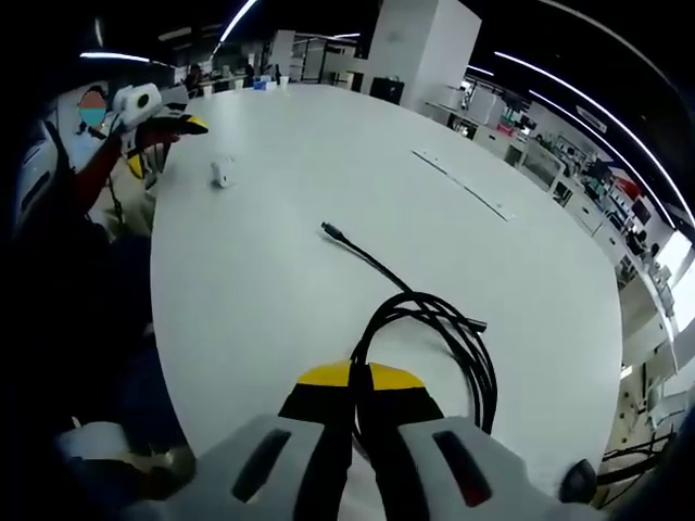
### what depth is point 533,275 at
about 299 mm

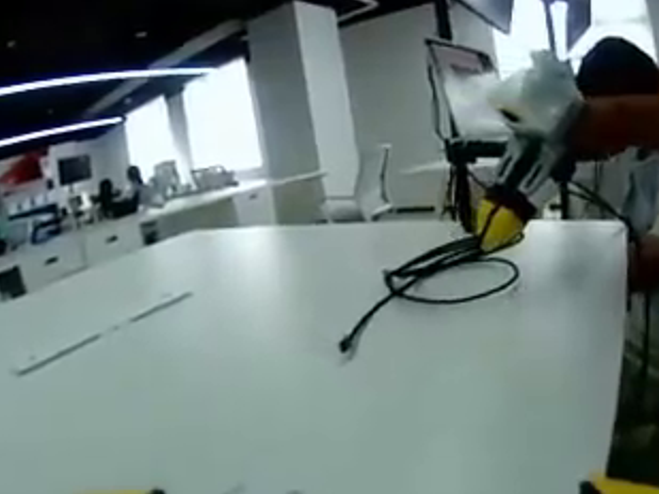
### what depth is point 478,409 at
about 264 mm

